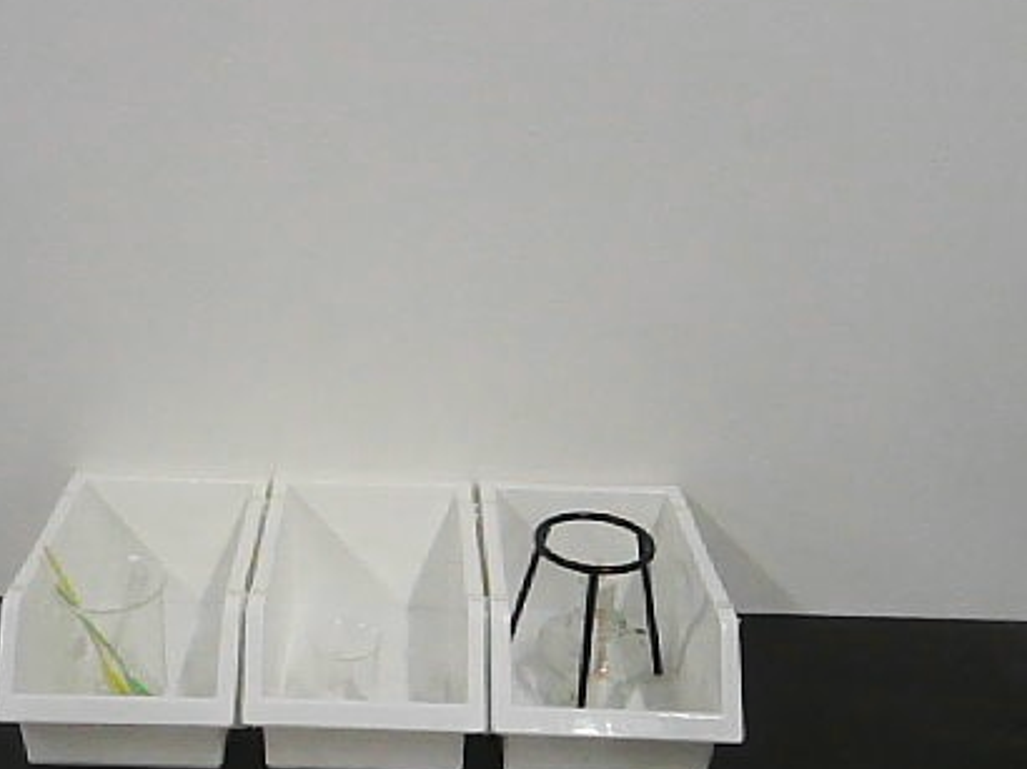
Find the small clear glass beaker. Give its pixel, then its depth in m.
(346, 650), 0.928 m
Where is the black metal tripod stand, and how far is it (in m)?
(624, 562), 0.952 m
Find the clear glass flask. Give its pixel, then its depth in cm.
(619, 675), 88.8 cm
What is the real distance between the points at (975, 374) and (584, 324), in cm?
29.1
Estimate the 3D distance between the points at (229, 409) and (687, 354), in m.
0.344
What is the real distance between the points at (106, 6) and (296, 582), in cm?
44.6
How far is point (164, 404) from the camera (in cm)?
94.2
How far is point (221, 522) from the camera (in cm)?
96.3
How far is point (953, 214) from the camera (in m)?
0.860
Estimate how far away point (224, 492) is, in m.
0.959
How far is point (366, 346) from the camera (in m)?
0.917
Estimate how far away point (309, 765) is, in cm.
80.8
